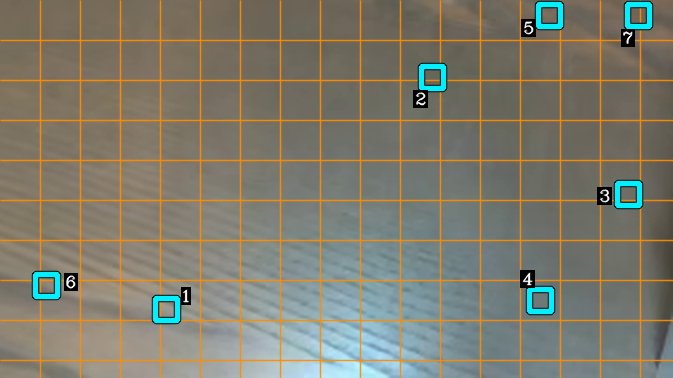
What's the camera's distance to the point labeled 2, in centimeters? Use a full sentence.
From where the picture was taken, the point labeled 2 is about 38 cm away.

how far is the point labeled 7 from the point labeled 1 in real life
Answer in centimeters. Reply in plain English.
Straight-line distance, the point labeled 1 to the point labeled 7: 28 cm.

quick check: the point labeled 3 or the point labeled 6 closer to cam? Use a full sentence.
Looking at the point labeled 3 and the point labeled 6, what sits nearer the lens is the point labeled 3.

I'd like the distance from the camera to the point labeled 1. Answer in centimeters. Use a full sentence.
Looking through the camera, the point labeled 1 is about 42 cm away.

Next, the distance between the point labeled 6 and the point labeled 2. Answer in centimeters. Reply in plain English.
Straight-line distance, the point labeled 6 to the point labeled 2: 24 cm.

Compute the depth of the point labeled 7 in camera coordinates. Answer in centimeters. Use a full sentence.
The point labeled 7 has a depth from the camera of 36 cm.

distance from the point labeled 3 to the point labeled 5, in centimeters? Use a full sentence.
Measured point to point, the point labeled 3 and the point labeled 5 are 9 cm apart.

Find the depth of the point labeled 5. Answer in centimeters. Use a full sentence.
The point labeled 5 has a depth from the camera of 36 cm.

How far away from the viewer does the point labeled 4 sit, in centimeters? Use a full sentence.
Along the camera's viewing axis, the point labeled 4 is 38 cm out.

